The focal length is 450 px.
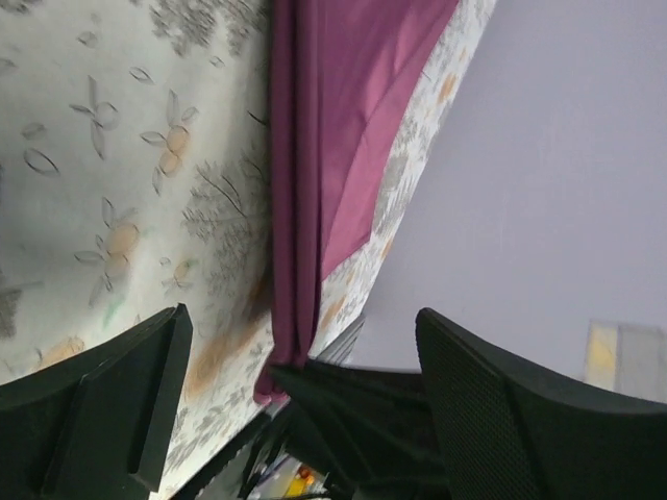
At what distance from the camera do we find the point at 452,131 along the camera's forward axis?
715mm

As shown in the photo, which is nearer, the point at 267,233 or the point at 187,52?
the point at 187,52

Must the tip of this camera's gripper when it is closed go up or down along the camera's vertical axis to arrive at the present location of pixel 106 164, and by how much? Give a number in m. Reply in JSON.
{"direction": "up", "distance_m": 0.044}

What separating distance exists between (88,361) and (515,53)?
734 millimetres

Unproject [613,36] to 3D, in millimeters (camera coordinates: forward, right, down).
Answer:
(637, 383, -292)

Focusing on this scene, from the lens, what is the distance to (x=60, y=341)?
132 mm

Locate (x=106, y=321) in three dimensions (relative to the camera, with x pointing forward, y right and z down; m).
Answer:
(0.148, -0.078, 0.024)

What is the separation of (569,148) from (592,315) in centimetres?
25.4

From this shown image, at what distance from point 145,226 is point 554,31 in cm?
70.3

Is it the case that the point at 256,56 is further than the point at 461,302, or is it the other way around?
the point at 461,302

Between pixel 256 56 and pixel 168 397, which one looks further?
pixel 256 56

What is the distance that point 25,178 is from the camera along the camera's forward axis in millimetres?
99

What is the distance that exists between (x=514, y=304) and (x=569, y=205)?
17.2 centimetres

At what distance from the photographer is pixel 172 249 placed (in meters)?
0.166

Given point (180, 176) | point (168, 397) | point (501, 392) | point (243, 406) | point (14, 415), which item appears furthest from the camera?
point (243, 406)

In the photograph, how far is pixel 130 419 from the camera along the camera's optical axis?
97 mm

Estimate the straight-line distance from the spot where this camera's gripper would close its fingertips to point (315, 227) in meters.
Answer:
0.066

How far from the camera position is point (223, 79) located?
0.496 ft

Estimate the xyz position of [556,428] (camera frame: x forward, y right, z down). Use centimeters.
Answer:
(6.5, 3.2, 2.6)

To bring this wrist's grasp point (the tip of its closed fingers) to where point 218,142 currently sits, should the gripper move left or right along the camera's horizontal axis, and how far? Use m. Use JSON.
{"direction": "left", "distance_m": 0.031}

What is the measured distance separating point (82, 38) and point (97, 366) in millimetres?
73

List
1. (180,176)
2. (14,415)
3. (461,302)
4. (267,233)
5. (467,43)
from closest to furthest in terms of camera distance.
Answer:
1. (14,415)
2. (180,176)
3. (267,233)
4. (467,43)
5. (461,302)

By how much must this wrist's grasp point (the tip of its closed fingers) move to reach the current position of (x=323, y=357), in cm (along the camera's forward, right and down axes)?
(44.8, -0.3, 12.4)

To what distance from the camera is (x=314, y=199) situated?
0.200 metres

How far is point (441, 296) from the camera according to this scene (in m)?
0.767

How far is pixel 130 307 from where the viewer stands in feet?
0.517

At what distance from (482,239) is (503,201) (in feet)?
0.219
